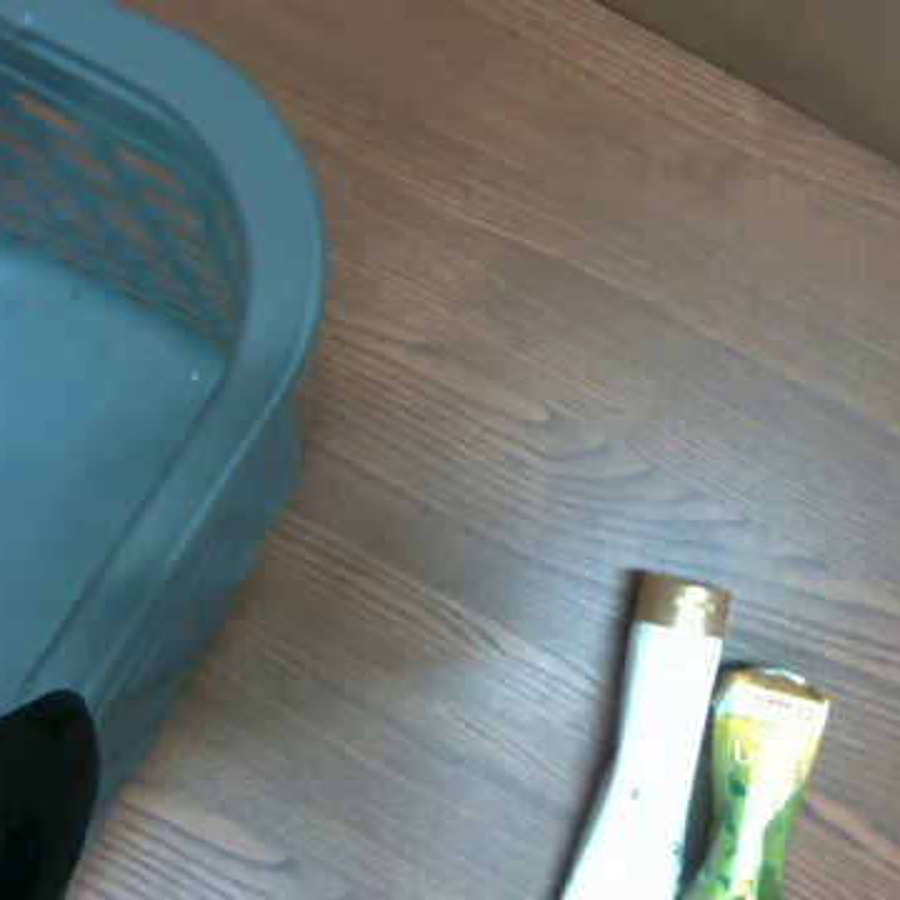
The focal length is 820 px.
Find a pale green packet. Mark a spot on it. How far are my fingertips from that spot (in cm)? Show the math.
Where the fingertips would meet: at (501, 741), depth: about 9.5 cm
Pale green packet: at (768, 716), depth: about 41.8 cm
Forward = object depth - fingertip depth = 41.8 - 9.5 = 32.3 cm
Right of the fingertips: about 13.5 cm
Down from the fingertips: about 10.2 cm
Distance = sqrt(forward^2 + right^2 + down^2) = sqrt(32.3^2 + 13.5^2 + 10.2^2) = 36.5 cm
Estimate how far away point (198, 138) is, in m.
0.202
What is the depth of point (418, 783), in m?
0.440
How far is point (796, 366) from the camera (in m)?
0.492
